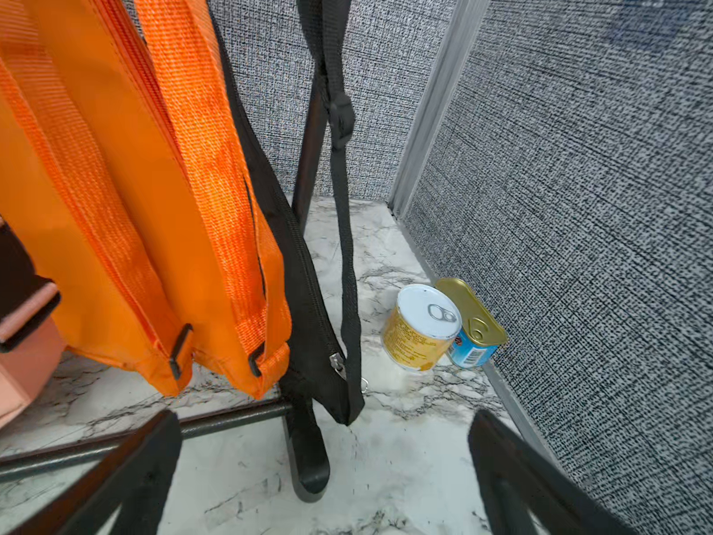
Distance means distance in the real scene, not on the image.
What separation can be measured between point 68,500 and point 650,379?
426 mm

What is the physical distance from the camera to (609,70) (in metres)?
0.344

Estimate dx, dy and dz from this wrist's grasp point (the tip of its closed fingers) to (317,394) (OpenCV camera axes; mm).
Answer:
(-27, 57, 170)

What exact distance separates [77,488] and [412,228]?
66.7 centimetres

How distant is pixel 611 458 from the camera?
34.3cm

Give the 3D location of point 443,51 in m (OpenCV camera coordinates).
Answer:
(0.151, -0.358, 0.541)

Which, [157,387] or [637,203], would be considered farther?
[637,203]

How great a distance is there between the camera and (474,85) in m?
0.514

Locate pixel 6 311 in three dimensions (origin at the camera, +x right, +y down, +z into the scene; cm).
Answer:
(-18.3, 2.2, 13.9)

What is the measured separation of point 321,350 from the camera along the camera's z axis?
25.2 cm

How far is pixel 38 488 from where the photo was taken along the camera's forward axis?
19.7 centimetres

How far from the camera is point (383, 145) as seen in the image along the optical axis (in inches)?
24.53

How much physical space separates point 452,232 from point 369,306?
0.233 metres

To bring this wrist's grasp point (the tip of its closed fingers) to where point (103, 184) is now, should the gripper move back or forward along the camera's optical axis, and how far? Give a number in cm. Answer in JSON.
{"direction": "forward", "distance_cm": 4.1}

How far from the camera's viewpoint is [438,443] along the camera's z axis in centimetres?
31.5

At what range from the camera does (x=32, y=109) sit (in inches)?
4.22

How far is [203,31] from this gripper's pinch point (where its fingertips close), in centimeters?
13.8

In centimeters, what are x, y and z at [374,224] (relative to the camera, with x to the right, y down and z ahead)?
(3.3, -8.3, 61.2)

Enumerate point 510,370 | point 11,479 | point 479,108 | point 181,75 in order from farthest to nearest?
point 479,108 → point 510,370 → point 11,479 → point 181,75

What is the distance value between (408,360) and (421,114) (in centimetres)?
45.7

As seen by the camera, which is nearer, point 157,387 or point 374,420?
point 157,387

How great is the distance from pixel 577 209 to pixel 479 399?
23.5 cm

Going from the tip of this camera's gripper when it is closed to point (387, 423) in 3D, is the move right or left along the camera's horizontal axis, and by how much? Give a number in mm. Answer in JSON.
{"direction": "right", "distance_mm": 39}

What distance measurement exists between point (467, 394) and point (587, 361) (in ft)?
0.442

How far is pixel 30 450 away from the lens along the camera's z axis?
0.695ft

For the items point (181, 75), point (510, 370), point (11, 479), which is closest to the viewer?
point (181, 75)

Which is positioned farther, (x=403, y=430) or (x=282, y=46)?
(x=282, y=46)
